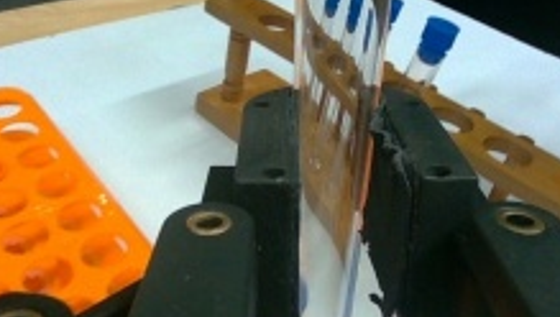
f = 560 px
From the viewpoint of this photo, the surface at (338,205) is 0.088 m away.
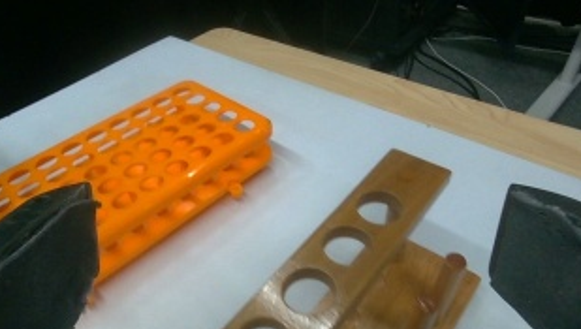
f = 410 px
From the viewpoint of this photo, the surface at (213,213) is 0.325 m away.
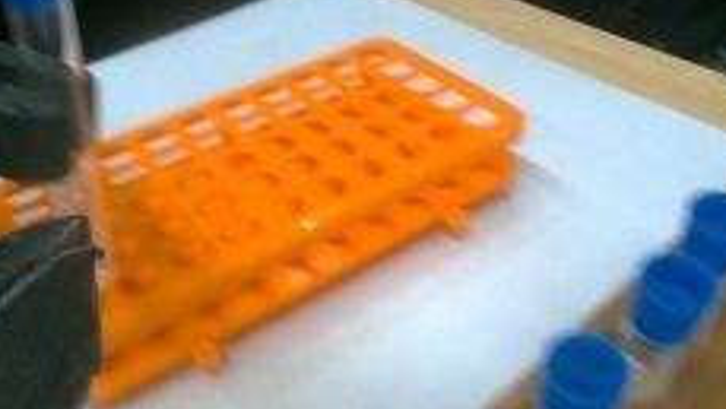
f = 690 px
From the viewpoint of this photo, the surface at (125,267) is 0.274 m away.
